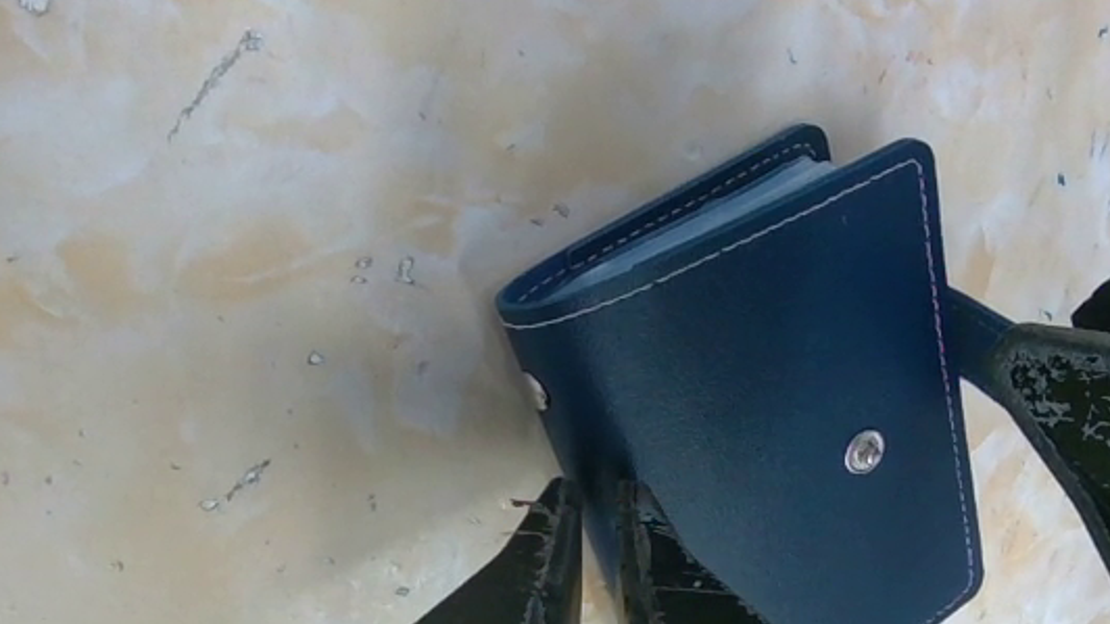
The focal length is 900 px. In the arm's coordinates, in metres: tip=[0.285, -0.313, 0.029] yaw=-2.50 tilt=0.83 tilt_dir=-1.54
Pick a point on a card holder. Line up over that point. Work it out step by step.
Card holder: at (739, 360)
Spot straight below the gripper: (596, 503)
Offset right in the image ≈ 0.022 m
Offset up in the image ≈ 0.024 m
Image right, in the arm's axes = (cos(yaw), sin(yaw)) = (cos(-2.50), sin(-2.50)) = (-0.801, -0.598)
Image up, in the arm's axes = (-sin(yaw), cos(yaw)) = (0.598, -0.801)
Move = offset right × image right + offset up × image up = 0.022 × (-0.801, -0.598) + 0.024 × (0.598, -0.801) = (-0.003, -0.032) m
Target = tip + move = (0.285, -0.313) + (-0.003, -0.032) = (0.282, -0.345) m
Length of the move = √((-0.003)² + (-0.032)²) = 0.032 m
Lined up before the move (within 0.02 m)? 0.032 ≥ 0.02, so no
